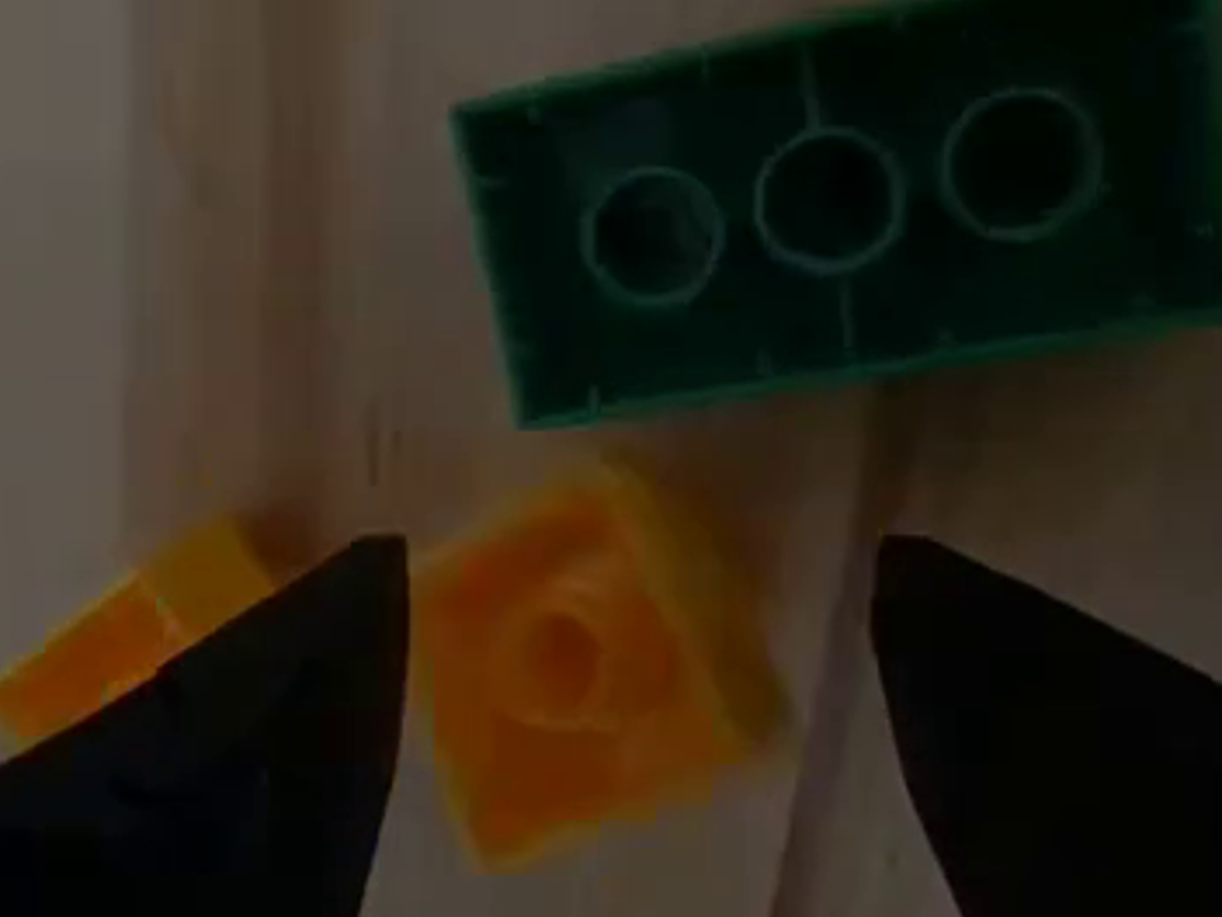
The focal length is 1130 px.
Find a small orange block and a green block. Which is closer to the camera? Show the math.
Small orange block: at (588, 633), depth ≈ 12.1 cm
Green block: at (897, 185), depth ≈ 9.7 cm
Comparison: 9.7 < 12.1
Closer to the camera: green block
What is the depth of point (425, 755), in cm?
15.1
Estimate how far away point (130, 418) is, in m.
0.149
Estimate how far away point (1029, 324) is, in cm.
9.8
